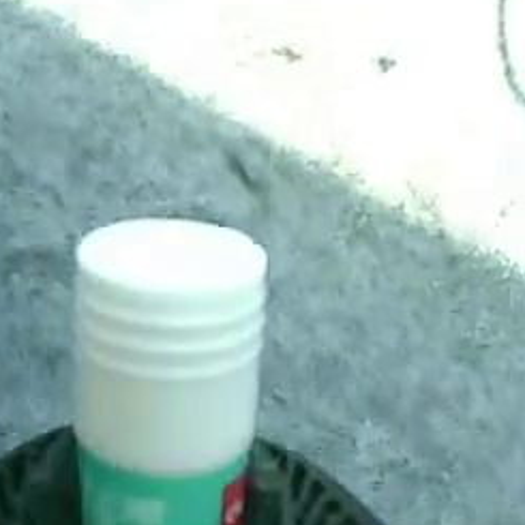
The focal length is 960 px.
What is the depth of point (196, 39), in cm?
24.3
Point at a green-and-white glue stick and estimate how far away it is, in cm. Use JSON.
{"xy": [168, 288], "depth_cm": 10.7}
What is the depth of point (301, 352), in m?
0.234
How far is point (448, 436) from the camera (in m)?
0.233
